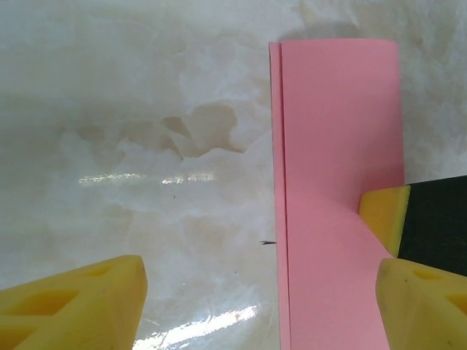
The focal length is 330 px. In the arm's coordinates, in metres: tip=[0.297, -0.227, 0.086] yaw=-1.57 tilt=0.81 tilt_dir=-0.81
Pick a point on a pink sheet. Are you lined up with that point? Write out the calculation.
Pink sheet: at (337, 127)
Where the gripper would land if it went straight down: (167, 235)
Offset right in the picture ≈ 0.112 m
Offset up in the picture ≈ 0.060 m
Picture right, in the arm's axes = (cos(yaw), sin(yaw)) = (cos(-1.57), sin(-1.57)) = (0.001, -1.000)
Picture up, in the arm's axes = (-sin(yaw), cos(yaw)) = (1.000, 0.001)
Move = offset right × picture right + offset up × picture up = 0.112 × (0.001, -1.000) + 0.060 × (1.000, 0.001) = (0.060, -0.112) m
Goal = tip + move = (0.297, -0.227) + (0.060, -0.112) = (0.357, -0.339) m
Length of the move = √(0.060² + (-0.112)²) = 0.127 m
Lined up (within 0.02 m)? 0.127 ≥ 0.02, so no
